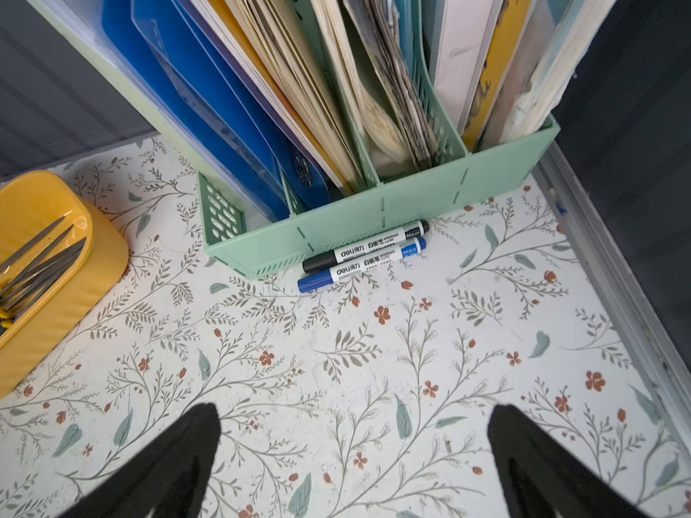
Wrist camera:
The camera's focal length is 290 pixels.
Who's closer to the camera, point <504, 37> or point <593, 191>? Answer: point <504, 37>
Who's closer to the camera, point <290, 113> or the box at <44, 314>? Answer: point <290, 113>
Who's closer to the camera, point <74, 319> or point <442, 464>? Answer: point <442, 464>
Who's closer to the camera, point <115, 325> or point <591, 270>? Answer: point <591, 270>
distance from the box at <44, 314> to point <593, 191>? Answer in centimeters. Leave out the unit. Answer: 61.1
